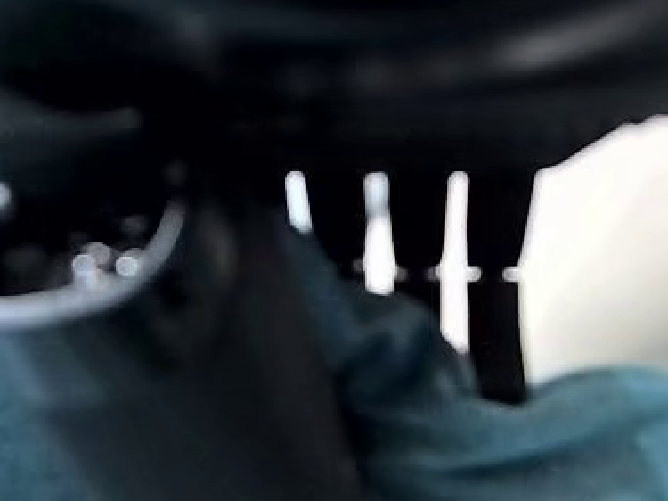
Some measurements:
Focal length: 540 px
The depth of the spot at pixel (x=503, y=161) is 66 millimeters.
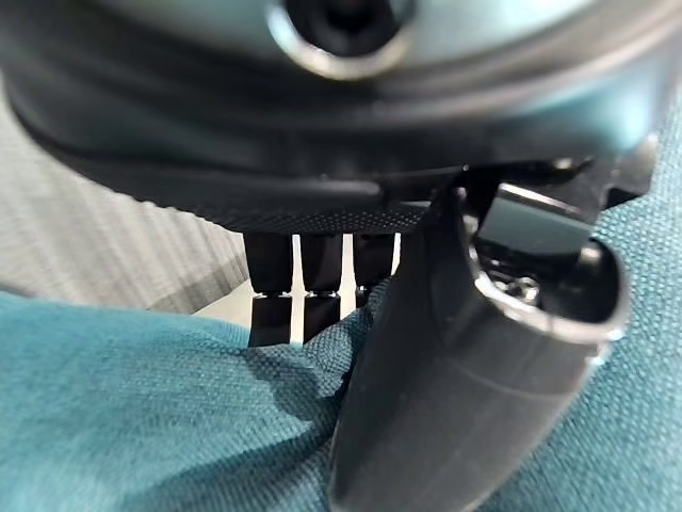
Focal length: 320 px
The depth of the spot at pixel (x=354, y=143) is 52 millimeters.
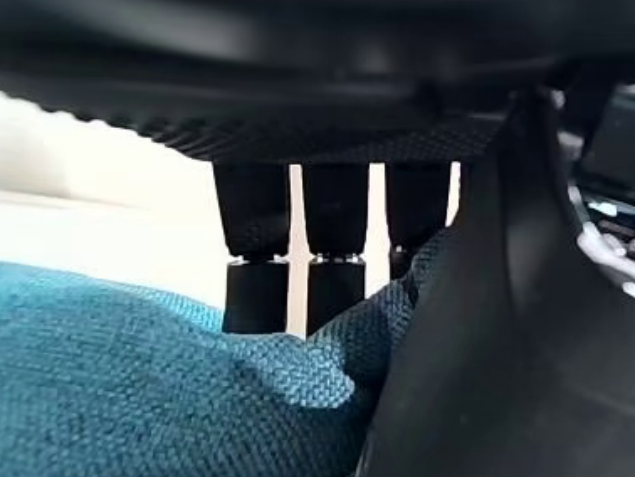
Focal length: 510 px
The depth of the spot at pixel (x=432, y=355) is 69 millimeters.
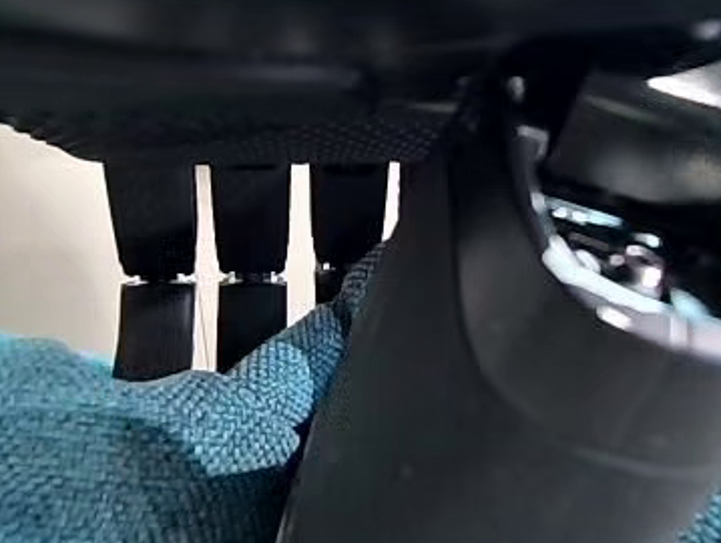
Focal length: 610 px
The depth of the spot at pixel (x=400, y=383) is 67 millimeters.
